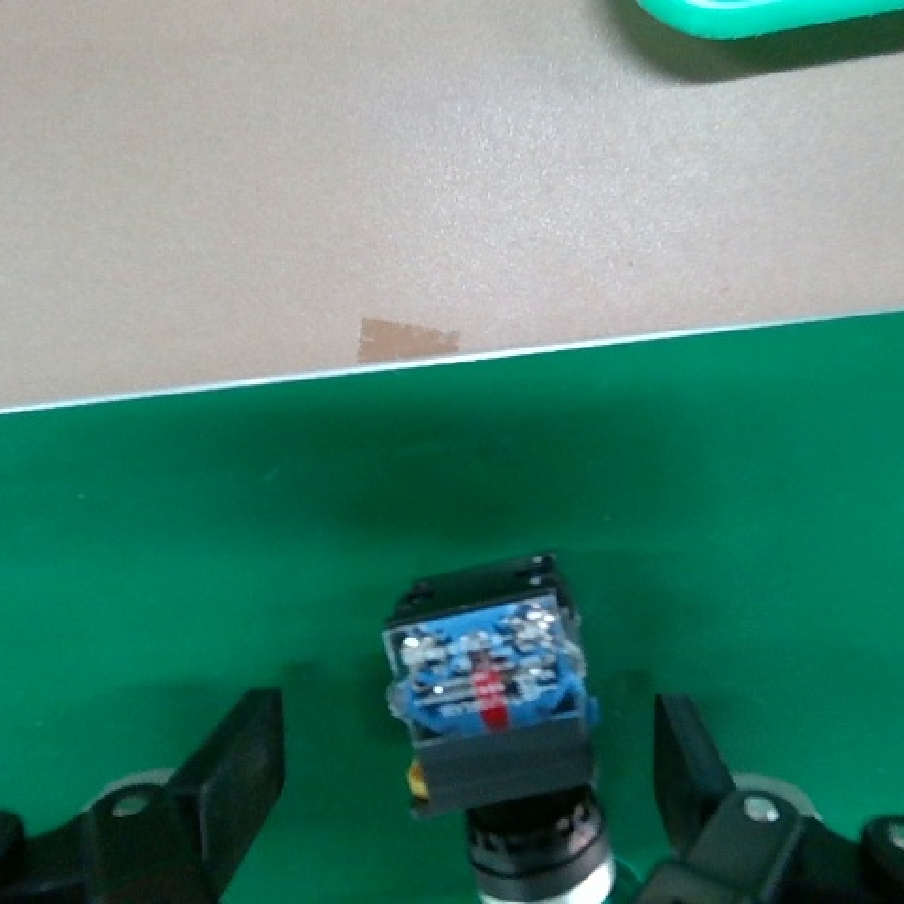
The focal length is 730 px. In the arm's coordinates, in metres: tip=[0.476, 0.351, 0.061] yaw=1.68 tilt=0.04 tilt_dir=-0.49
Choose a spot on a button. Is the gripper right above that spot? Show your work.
Button: pixel (490, 705)
Going straight down, the gripper lands at: (474, 720)
Offset right in the image ≈ 0.005 m
Offset up in the image ≈ 0.018 m
Image right, in the arm's axes = (cos(yaw), sin(yaw)) = (cos(1.68), sin(1.68)) = (-0.109, 0.994)
Image up, in the arm's axes = (-sin(yaw), cos(yaw)) = (-0.994, -0.109)
Move = offset right × image right + offset up × image up = 0.005 × (-0.109, 0.994) + 0.018 × (-0.994, -0.109) = (-0.018, 0.003) m
Goal = tip + move = (0.476, 0.351) + (-0.018, 0.003) = (0.458, 0.354) m
Distance to move = √((-0.018)² + 0.003²) = 0.018 m
Lined up (within 0.02 m)? 0.018 < 0.02, so yes
